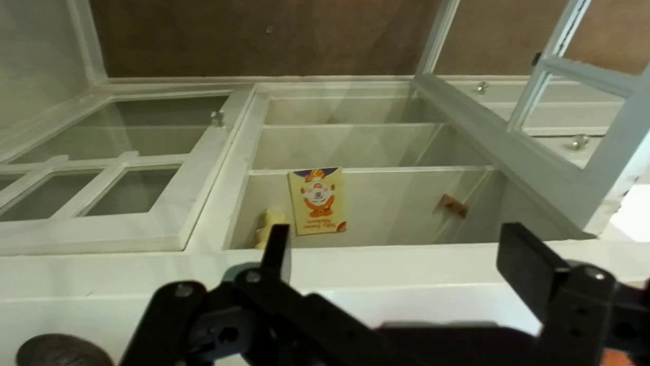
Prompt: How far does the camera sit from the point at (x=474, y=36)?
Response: ~129.1 centimetres

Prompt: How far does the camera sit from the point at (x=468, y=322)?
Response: ~40.2 centimetres

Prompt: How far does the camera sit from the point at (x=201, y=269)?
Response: ~39.5 centimetres

